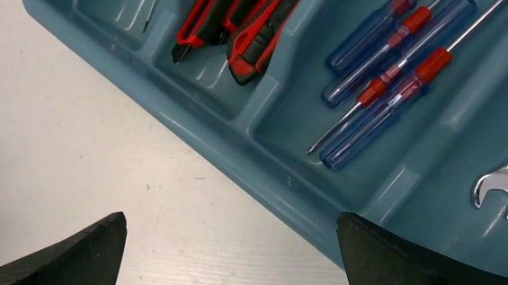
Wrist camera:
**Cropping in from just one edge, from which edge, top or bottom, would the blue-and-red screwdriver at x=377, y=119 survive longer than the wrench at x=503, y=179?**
bottom

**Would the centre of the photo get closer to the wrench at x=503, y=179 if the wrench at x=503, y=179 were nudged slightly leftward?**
yes

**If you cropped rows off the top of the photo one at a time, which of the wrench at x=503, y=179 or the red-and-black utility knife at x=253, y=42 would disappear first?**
the red-and-black utility knife

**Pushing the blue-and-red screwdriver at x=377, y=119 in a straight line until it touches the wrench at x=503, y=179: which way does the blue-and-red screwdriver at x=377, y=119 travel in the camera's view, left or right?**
right

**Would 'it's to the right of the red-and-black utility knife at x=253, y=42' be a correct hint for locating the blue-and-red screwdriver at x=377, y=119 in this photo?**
yes

